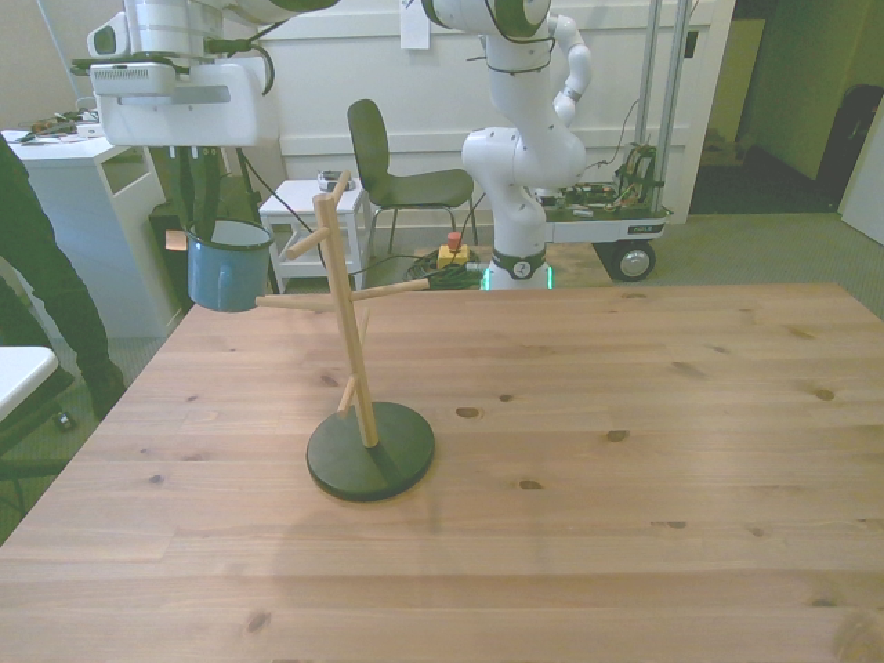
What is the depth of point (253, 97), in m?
0.49
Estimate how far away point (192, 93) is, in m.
0.52
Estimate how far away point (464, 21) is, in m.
0.82
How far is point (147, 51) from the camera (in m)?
0.49
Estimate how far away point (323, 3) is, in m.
0.51
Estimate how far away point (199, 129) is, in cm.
52.1
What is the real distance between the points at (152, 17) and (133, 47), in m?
0.04
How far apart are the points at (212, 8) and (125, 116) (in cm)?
14.4
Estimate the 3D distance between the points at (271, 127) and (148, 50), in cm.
12.2
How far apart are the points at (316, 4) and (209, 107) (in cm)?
14.0
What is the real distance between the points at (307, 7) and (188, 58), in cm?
12.3
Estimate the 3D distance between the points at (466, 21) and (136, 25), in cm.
49.7
